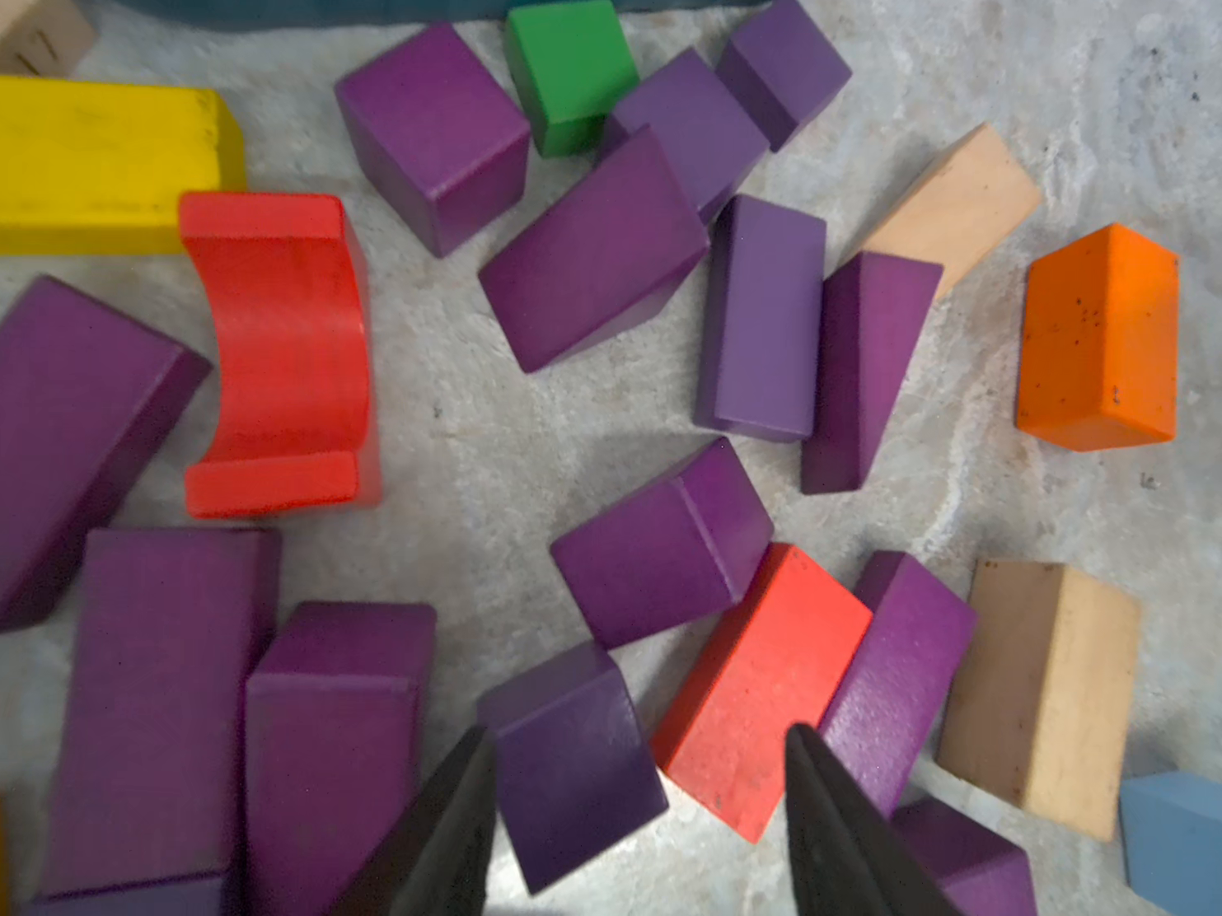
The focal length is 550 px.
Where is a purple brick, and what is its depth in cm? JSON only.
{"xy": [15, 468], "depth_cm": 10.1}
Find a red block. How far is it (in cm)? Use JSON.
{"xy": [273, 248], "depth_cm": 10.8}
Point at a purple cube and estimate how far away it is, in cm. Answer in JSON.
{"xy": [437, 128], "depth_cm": 11.6}
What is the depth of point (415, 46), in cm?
11.7
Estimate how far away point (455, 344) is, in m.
0.14
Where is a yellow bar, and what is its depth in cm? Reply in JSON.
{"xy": [4, 165], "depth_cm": 10.6}
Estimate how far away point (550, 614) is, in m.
0.14
